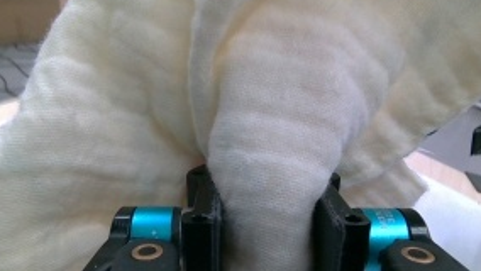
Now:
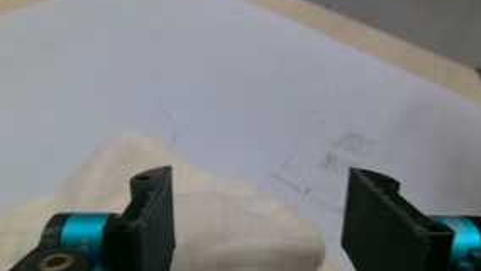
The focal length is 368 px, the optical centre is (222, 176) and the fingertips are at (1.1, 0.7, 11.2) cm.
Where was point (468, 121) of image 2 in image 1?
[456, 207]
